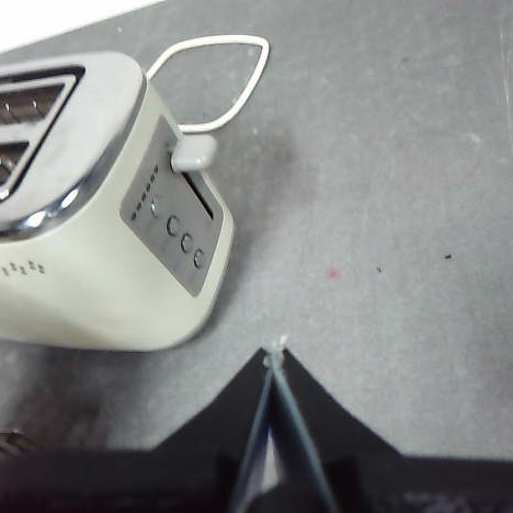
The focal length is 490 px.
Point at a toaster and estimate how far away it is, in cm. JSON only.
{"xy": [79, 225], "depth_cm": 26.8}
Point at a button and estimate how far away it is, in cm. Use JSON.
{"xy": [186, 241], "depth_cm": 34.8}
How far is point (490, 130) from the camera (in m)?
0.428
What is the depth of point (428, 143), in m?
0.441
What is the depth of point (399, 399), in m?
0.332
